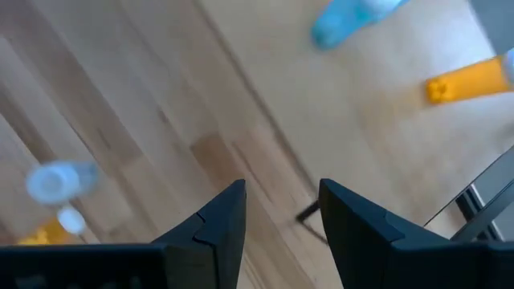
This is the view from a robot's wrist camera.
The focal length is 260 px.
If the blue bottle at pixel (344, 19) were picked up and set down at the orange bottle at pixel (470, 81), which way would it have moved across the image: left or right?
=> right
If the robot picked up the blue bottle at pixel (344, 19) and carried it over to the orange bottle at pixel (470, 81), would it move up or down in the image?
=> down
